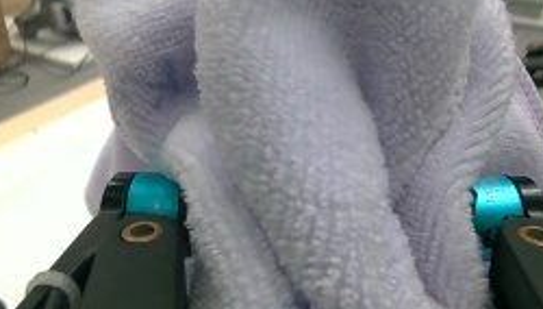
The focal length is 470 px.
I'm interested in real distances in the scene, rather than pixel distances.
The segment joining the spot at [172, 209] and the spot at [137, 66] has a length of 2.6 centimetres.
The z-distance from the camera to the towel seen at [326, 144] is 6.8 centimetres.
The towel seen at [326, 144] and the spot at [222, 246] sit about 2.2 centimetres from each other.
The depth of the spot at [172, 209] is 8.1 centimetres.
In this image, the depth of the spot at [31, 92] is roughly 192.3 centimetres.
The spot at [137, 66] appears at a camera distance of 8.3 centimetres.
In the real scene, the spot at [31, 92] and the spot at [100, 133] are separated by 172.9 centimetres, point to point.
